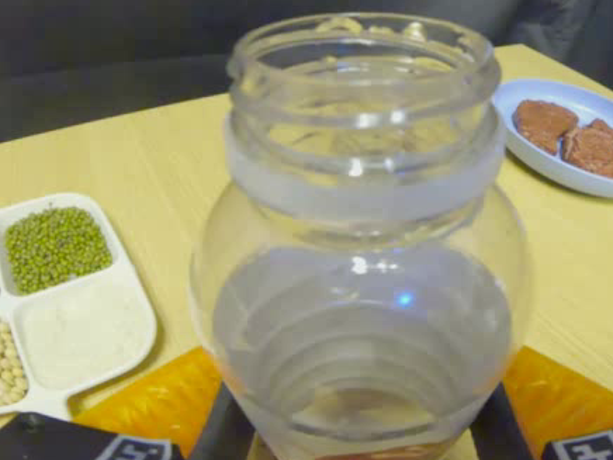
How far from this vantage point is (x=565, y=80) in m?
0.53

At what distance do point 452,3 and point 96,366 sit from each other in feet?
2.25

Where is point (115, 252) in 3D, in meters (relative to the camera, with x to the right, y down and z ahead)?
(-0.109, 0.018, 0.248)

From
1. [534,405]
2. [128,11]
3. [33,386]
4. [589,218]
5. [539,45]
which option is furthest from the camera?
[539,45]

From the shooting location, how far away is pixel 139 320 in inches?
8.67

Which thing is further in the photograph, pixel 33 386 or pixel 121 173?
pixel 121 173

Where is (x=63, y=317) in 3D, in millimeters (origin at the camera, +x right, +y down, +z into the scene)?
(-126, 56, 212)

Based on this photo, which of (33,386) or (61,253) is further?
(61,253)

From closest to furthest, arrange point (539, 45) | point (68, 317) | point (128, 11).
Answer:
point (68, 317) < point (128, 11) < point (539, 45)

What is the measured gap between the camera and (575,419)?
8.6 cm

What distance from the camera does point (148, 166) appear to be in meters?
0.32

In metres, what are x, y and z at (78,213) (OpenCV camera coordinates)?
(-0.144, -0.007, 0.265)

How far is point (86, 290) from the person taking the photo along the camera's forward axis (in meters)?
0.23

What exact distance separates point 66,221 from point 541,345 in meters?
0.30

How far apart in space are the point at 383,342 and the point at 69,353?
0.612 ft

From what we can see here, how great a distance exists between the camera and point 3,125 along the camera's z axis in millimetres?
435

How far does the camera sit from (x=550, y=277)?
0.939ft

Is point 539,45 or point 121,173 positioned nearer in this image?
point 121,173

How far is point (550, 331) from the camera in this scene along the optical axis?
0.25m

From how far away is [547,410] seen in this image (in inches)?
3.65

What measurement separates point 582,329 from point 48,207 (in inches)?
13.80

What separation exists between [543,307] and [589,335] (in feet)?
0.13

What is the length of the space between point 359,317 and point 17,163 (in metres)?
0.34
